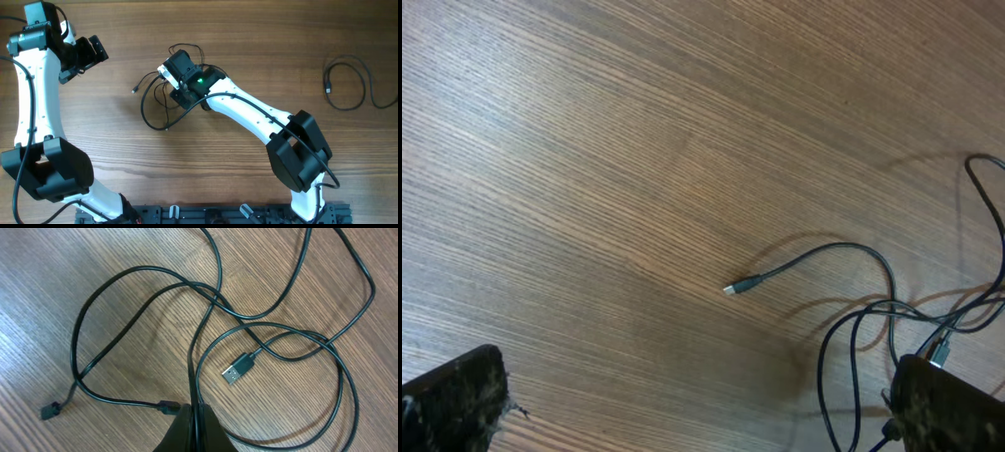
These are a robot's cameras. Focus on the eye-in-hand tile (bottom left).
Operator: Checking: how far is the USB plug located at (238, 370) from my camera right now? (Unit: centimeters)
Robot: 18.2 centimeters.
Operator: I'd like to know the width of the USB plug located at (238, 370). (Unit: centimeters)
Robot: 1.4 centimeters.
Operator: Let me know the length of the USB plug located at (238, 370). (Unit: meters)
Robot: 0.037 meters.
